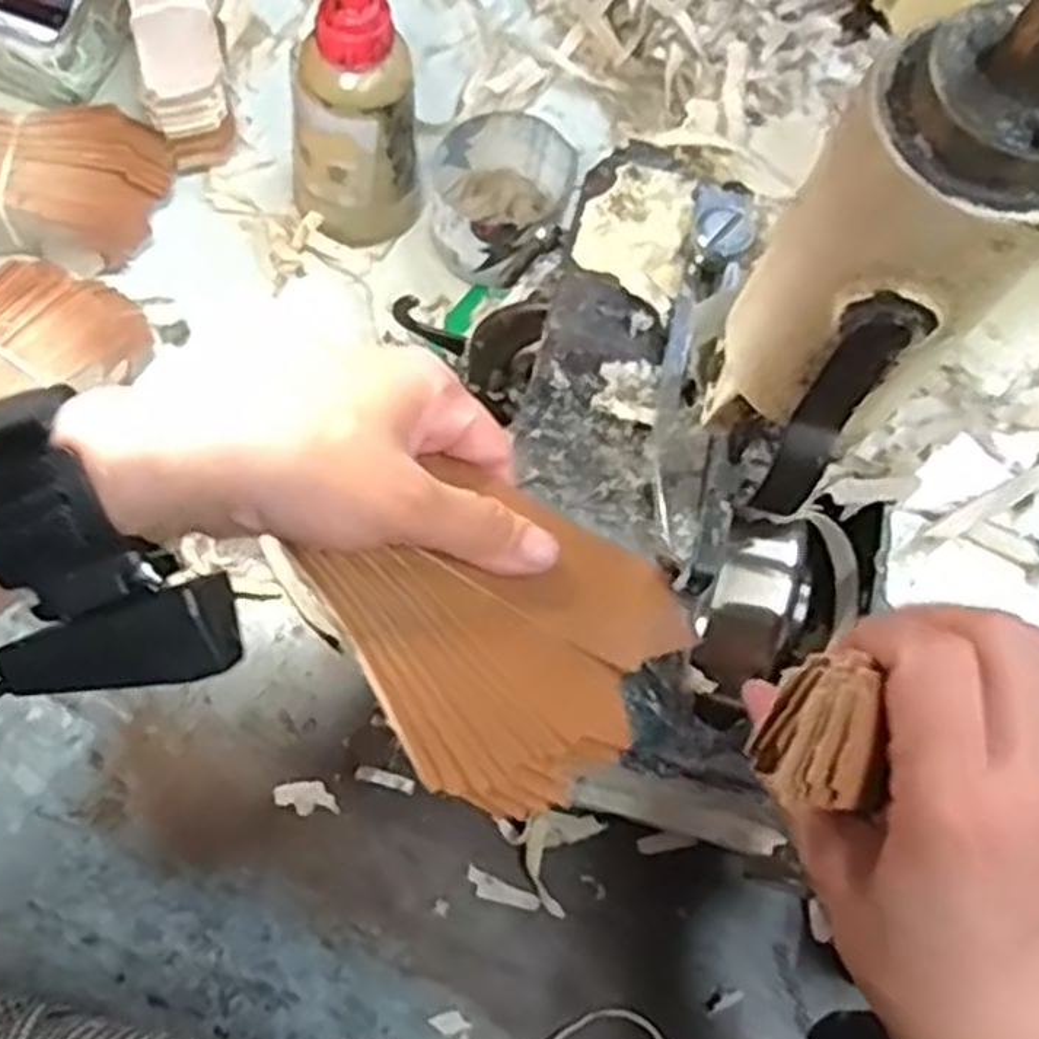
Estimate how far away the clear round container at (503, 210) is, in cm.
51.0
